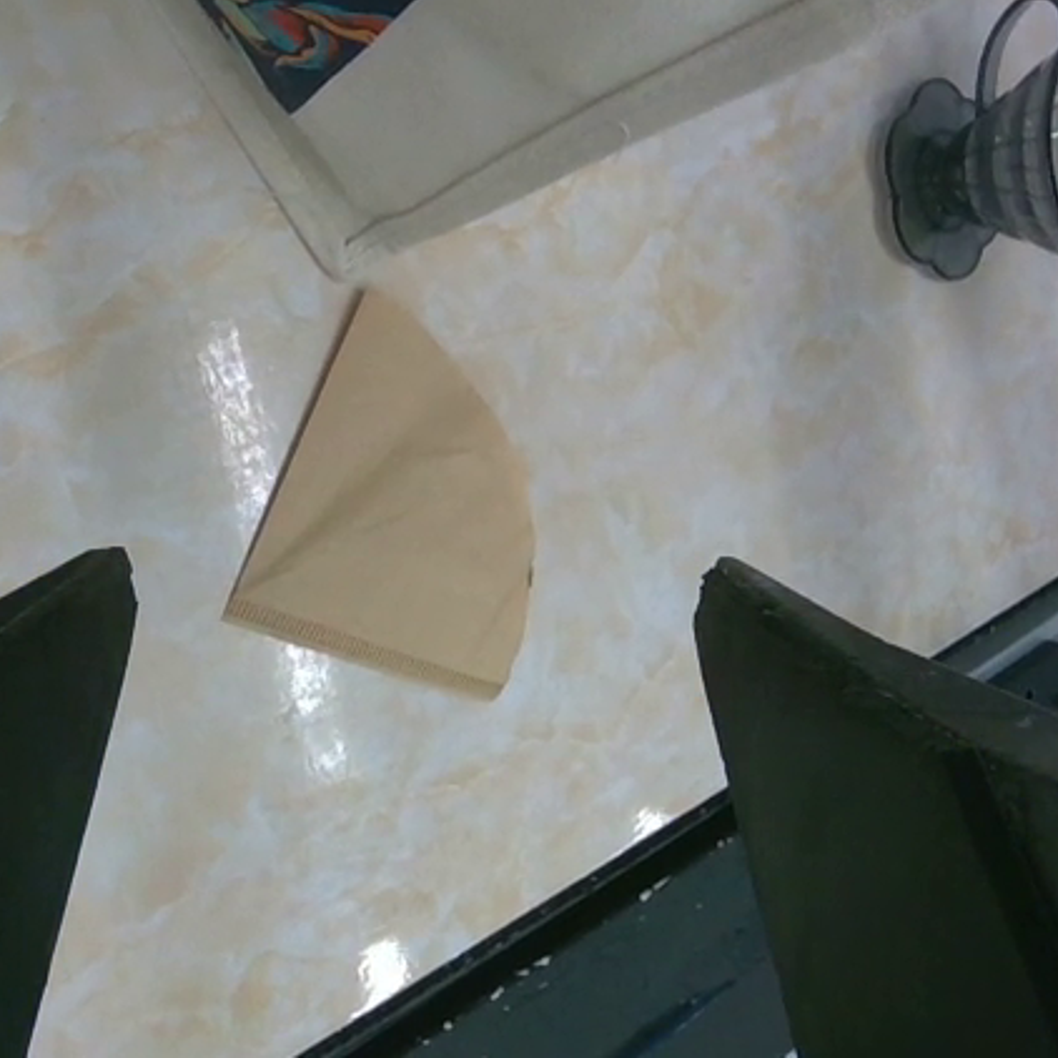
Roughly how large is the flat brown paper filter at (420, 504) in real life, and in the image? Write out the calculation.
Actual size ≈ 10.4 cm
Opposite edges: (358, 662), (470, 382)
Size in the image = √((470 - 358)² + (662 - 382)²) = 302 px
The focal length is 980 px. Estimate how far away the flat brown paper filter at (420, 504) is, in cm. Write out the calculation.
Depth = focal length × actual size / size in the image = 980 × 10.4 / 302 = 33.7 cm
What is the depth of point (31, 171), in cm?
27.4
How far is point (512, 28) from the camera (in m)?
0.195
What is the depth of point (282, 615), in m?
0.315
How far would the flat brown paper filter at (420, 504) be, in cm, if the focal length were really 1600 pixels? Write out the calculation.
Depth = focal length × actual size / size in the image = 1600 × 10.4 / 302 = 55.1 cm
